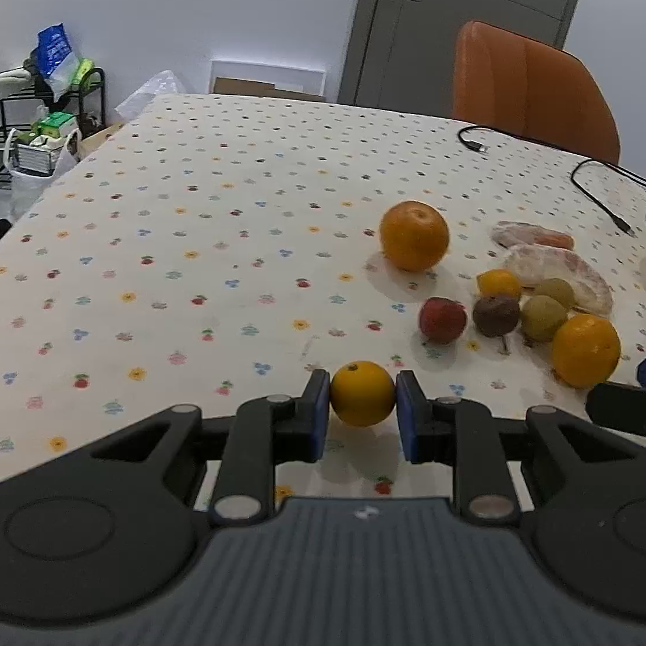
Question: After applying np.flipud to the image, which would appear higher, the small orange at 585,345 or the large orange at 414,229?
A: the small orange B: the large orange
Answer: A

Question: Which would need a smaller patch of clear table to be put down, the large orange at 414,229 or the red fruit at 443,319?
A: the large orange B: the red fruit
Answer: B

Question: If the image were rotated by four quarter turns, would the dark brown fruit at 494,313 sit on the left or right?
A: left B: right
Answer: B

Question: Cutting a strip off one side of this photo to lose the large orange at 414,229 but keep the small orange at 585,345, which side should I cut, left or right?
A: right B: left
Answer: B

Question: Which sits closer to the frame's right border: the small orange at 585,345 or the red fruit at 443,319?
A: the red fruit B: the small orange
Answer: B

